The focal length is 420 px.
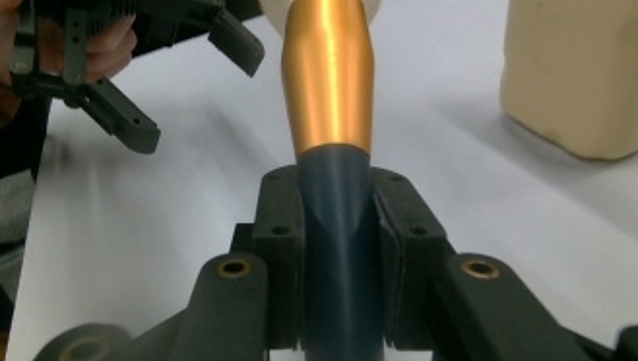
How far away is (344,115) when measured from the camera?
0.277 feet

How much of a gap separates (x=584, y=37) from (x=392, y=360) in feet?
0.550

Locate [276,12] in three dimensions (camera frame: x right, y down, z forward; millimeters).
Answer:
(-11, -41, 102)

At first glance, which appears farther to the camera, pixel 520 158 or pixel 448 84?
pixel 448 84

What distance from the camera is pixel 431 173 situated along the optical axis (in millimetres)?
251

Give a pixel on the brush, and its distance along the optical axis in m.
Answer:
[330,80], 0.086 m

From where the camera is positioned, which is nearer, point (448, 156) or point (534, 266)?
point (534, 266)

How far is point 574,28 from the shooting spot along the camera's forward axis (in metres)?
0.200

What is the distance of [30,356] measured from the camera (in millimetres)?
204

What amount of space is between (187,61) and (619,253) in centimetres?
39.8

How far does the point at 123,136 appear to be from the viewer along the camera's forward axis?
19.8 centimetres

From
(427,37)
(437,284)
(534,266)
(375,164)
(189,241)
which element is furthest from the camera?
(427,37)

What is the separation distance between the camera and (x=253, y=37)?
26.4 centimetres

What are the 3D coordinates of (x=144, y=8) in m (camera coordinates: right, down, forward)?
(-0.103, -0.101, 0.240)

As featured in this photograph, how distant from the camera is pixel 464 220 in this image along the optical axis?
0.222 meters

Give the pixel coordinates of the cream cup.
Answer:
[607, 51]

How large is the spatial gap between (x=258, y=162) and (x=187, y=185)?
5.1cm

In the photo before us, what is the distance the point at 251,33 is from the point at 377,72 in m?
0.124

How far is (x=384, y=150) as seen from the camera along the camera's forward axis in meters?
0.275
